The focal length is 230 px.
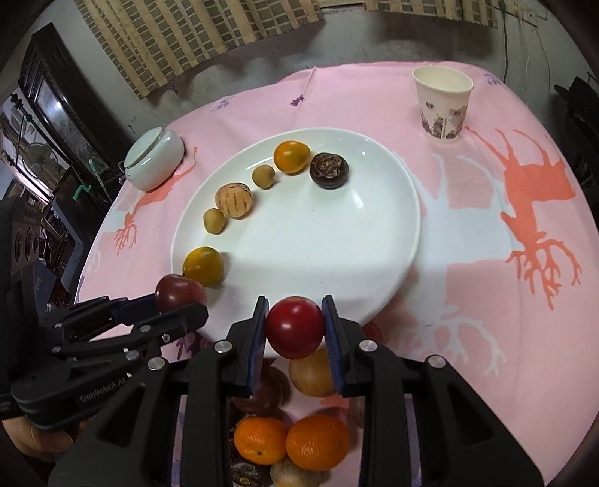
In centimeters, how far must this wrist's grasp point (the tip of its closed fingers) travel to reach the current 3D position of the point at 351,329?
4.3

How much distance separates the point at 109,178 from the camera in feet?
3.67

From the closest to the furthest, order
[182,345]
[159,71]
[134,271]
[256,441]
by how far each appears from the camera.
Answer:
[256,441]
[182,345]
[134,271]
[159,71]

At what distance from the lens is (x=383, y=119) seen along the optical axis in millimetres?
266

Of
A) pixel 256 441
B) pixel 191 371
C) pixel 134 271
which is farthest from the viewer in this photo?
pixel 134 271

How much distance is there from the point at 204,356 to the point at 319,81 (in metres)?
0.46

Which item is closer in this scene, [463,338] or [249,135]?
[463,338]

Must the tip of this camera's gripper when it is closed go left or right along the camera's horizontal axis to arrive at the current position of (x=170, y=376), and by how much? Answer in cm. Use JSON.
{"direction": "left", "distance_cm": 4.5}

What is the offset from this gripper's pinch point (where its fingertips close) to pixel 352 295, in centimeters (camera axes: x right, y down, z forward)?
(4.3, 0.3, 4.7)

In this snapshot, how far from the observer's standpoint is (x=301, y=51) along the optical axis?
0.66 m

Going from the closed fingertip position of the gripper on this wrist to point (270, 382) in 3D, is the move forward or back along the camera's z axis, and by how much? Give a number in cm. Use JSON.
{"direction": "forward", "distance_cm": 2.3}

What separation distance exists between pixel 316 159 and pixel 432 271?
0.529ft

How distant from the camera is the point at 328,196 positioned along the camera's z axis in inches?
9.24

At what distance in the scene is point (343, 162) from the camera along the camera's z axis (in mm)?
225

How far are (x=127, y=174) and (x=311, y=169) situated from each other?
379 mm

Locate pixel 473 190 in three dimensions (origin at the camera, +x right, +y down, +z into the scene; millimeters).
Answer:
(179, -55, 179)

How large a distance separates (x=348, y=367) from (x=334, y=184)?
0.19m

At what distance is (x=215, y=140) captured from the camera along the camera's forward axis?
0.37 metres

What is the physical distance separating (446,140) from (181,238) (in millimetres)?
339

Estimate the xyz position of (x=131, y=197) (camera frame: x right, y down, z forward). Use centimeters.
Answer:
(-37.5, -10.7, 41.5)

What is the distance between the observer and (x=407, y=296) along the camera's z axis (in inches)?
6.64

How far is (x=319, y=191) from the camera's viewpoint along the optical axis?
24.2 cm

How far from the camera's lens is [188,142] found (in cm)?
40.5

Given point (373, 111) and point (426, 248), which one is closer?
point (426, 248)

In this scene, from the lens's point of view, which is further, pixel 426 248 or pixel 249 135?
pixel 249 135

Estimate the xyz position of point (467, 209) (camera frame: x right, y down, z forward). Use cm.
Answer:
(16.4, -3.4, 17.5)

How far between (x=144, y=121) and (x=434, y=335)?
1.52 meters
